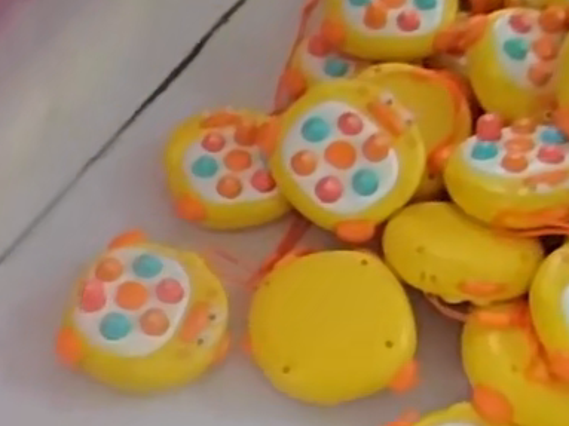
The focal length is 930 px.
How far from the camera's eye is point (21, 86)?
0.586 meters

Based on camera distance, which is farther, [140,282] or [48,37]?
[48,37]

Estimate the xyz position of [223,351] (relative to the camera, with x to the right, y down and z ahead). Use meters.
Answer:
(-0.032, 0.073, 0.489)

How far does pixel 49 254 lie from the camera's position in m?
0.541

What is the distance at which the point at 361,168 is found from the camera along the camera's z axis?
534 millimetres

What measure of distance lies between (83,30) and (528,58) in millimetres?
289

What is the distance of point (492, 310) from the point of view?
0.499 metres

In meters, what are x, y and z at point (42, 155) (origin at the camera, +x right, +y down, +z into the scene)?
(-0.147, -0.035, 0.558)

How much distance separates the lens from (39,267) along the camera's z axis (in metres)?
0.535

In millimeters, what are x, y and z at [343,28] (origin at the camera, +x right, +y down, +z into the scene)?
(38, -118, 607)

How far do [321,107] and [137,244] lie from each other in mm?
134

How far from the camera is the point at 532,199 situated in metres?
0.510

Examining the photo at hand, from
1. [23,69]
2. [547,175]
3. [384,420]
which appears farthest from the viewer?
[23,69]

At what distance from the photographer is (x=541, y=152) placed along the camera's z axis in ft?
1.771

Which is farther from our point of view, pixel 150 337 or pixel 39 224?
pixel 39 224

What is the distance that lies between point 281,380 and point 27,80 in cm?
26.0

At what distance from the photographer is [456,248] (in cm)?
51.5

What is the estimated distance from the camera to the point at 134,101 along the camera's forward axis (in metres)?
0.610

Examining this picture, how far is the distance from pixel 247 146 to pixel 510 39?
6.94 inches

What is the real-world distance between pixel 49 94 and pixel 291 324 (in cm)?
22.3

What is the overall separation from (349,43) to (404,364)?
0.736 feet

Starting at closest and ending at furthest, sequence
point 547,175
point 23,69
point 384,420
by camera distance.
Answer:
point 384,420 < point 547,175 < point 23,69

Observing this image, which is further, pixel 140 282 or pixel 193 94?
pixel 193 94
